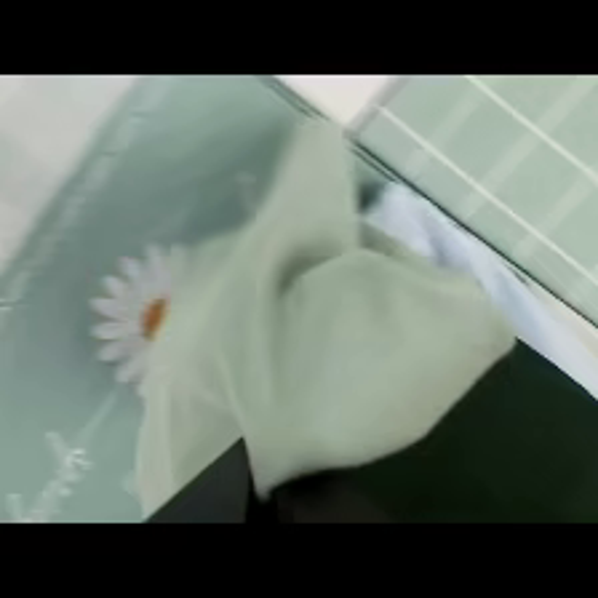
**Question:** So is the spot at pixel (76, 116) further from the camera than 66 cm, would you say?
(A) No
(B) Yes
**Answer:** A

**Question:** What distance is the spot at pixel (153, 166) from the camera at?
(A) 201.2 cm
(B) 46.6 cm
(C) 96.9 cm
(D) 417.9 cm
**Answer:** B

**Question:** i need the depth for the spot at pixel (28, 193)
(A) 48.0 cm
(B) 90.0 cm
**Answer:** A

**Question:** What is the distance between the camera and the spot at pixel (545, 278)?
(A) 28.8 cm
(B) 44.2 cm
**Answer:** B

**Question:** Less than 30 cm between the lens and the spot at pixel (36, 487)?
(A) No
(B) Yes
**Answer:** A

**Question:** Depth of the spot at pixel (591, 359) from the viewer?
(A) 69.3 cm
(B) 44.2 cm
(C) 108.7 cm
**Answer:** B

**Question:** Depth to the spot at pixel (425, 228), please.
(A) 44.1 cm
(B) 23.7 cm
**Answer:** A

